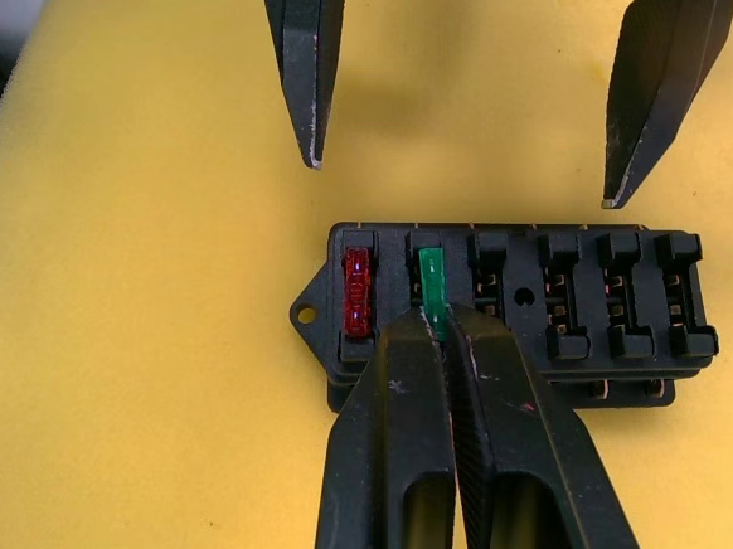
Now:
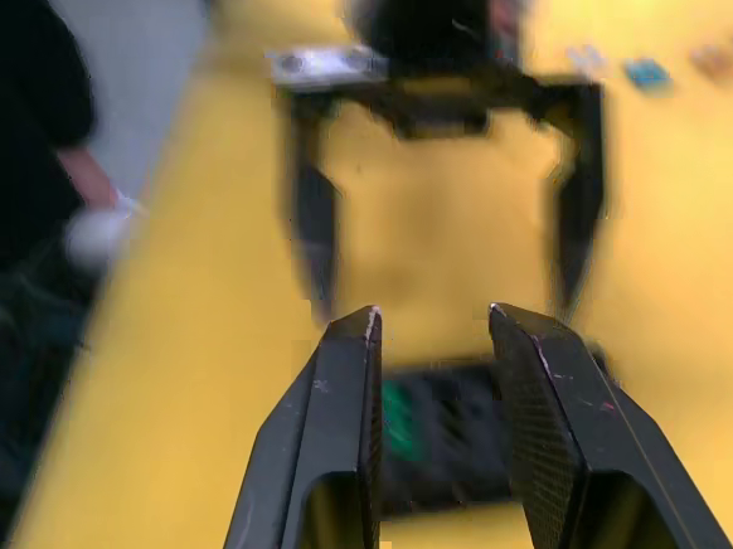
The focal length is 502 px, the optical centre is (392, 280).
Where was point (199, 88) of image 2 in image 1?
out of view
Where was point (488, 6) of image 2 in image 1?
out of view
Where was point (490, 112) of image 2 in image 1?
out of view
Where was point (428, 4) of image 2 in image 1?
out of view
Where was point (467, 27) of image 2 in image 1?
out of view
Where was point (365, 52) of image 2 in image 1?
out of view
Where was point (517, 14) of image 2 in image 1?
out of view
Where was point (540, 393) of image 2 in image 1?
on the gripper
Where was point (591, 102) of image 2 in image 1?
out of view
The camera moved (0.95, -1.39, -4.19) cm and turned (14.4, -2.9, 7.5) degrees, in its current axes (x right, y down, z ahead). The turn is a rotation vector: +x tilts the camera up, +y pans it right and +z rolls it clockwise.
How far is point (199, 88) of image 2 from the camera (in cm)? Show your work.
Match in image 1: out of view, so can't triangulate
Estimated depth ≈ 26.4 cm
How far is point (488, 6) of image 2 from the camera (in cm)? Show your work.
Match in image 1: out of view, so can't triangulate
Estimated depth ≈ 12.9 cm
